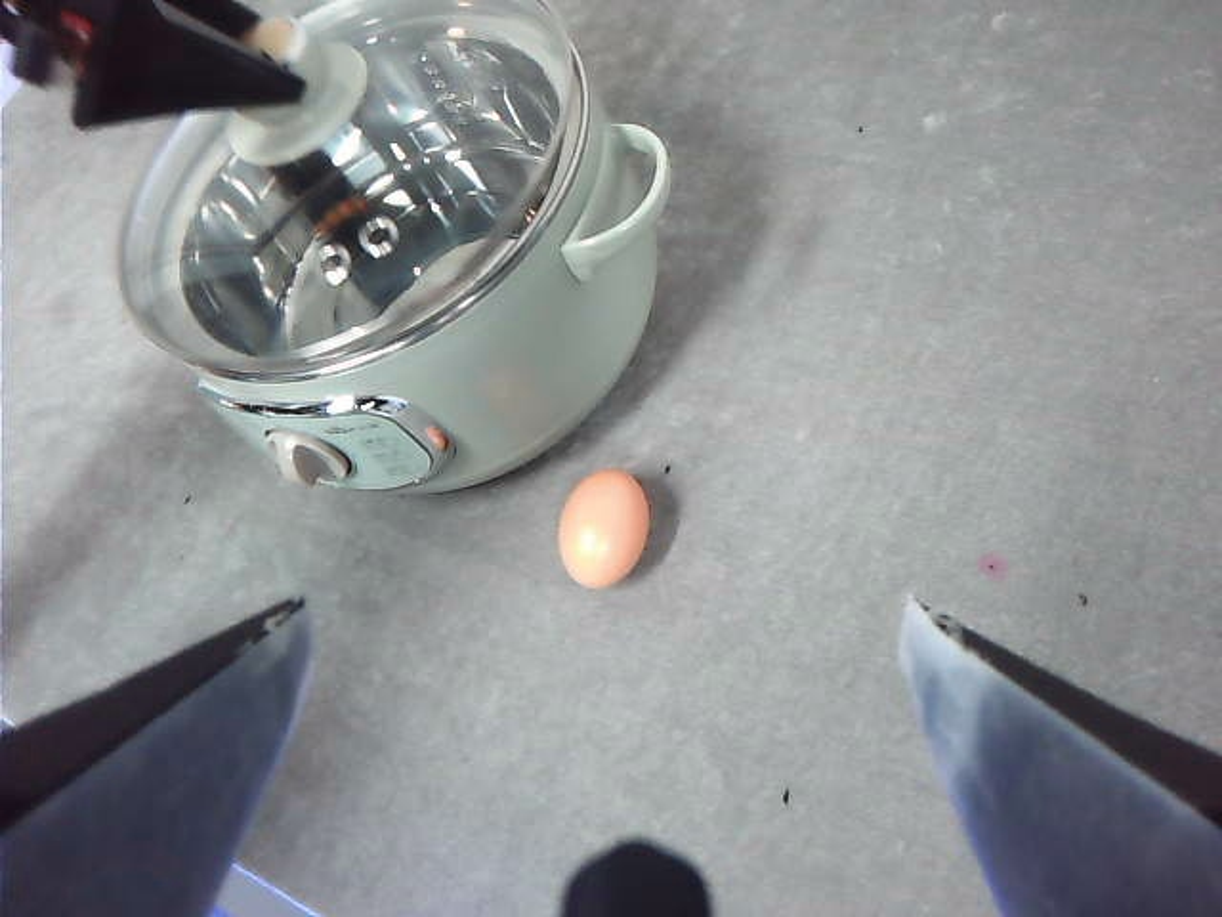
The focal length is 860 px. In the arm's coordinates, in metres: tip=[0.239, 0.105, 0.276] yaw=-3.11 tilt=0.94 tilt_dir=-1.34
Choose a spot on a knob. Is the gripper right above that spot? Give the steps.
Knob: pixel (308, 459)
Where the gripper would land: (786, 841)
Offset right in the image ~ -0.193 m
Offset up in the image ~ 0.152 m
Image right, in the arm's axes = (cos(yaw), sin(yaw)) = (cos(-3.11), sin(-3.11)) = (-1.000, -0.032)
Image up, in the arm's axes = (-sin(yaw), cos(yaw)) = (0.032, -1.000)
Move = offset right * image right + offset up * image up = -0.193 * (-1.000, -0.032) + 0.152 * (0.032, -1.000) = (0.198, -0.146) m
Goal = tip + move = (0.239, 0.105) + (0.198, -0.146) = (0.437, -0.041) m
Distance to move = sqrt(0.198**2 + (-0.146)**2) = 0.246 m
Lined up (within 0.02 m)? 0.246 >= 0.02, so no
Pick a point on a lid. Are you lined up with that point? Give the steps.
Lid: pixel (308, 237)
Where the gripper would land: (786, 841)
Offset right in the image ~ -0.224 m
Offset up in the image ~ 0.295 m
Image right, in the arm's axes = (cos(yaw), sin(yaw)) = (cos(-3.11), sin(-3.11)) = (-1.000, -0.032)
Image up, in the arm's axes = (-sin(yaw), cos(yaw)) = (0.032, -1.000)
Move = offset right * image right + offset up * image up = -0.224 * (-1.000, -0.032) + 0.295 * (0.032, -1.000) = (0.233, -0.288) m
Goal = tip + move = (0.239, 0.105) + (0.233, -0.288) = (0.472, -0.183) m
Distance to move = sqrt(0.233**2 + (-0.288)**2) = 0.370 m
Lined up (within 0.02 m)? 0.370 >= 0.02, so no
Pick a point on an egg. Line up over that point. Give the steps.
Egg: pixel (604, 516)
Where the gripper would land: (786, 841)
Offset right in the image ~ -0.068 m
Offset up in the image ~ 0.134 m
Image right, in the arm's axes = (cos(yaw), sin(yaw)) = (cos(-3.11), sin(-3.11)) = (-1.000, -0.032)
Image up, in the arm's axes = (-sin(yaw), cos(yaw)) = (0.032, -1.000)
Move = offset right * image right + offset up * image up = -0.068 * (-1.000, -0.032) + 0.134 * (0.032, -1.000) = (0.072, -0.132) m
Goal = tip + move = (0.239, 0.105) + (0.072, -0.132) = (0.311, -0.027) m
Distance to move = sqrt(0.072**2 + (-0.132)**2) = 0.150 m
Already lined up (within 0.02 m)? 0.150 >= 0.02, so no
